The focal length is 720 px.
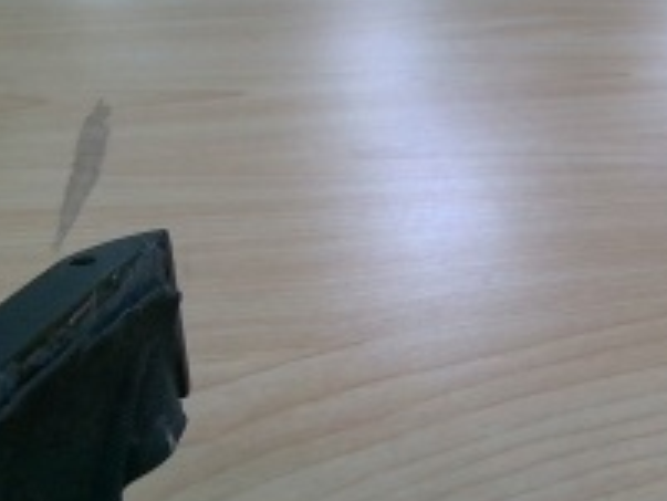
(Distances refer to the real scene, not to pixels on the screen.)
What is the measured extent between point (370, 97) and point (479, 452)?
0.583 feet

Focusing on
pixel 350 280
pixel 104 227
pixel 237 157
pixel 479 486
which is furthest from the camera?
pixel 237 157

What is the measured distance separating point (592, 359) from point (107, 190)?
15.9cm

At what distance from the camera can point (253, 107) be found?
0.950 feet

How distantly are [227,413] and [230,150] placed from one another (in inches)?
4.66

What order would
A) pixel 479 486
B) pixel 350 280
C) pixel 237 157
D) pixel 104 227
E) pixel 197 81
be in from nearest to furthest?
pixel 479 486
pixel 350 280
pixel 104 227
pixel 237 157
pixel 197 81

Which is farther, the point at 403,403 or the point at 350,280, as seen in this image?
the point at 350,280

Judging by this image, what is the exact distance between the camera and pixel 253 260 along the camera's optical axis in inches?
8.43

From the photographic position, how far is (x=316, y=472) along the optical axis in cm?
15.6

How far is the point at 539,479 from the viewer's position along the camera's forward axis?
151 millimetres

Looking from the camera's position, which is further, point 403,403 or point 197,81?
point 197,81

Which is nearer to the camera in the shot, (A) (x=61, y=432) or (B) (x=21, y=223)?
(A) (x=61, y=432)

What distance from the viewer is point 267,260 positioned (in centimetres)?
21.4

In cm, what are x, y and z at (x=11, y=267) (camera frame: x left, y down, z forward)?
(8.5, 0.4, 21.3)

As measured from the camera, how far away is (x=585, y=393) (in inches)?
6.67

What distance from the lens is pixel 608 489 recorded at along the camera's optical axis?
148mm

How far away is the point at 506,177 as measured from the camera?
250 millimetres

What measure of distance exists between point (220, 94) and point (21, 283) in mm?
122

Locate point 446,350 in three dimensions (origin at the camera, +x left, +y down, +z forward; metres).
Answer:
(-0.029, 0.026, 0.183)

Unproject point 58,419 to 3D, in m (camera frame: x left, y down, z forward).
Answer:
(0.024, 0.015, 0.070)

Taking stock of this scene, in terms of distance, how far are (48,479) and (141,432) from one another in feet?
0.054

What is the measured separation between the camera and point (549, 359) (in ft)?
0.588

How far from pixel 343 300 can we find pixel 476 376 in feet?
0.143
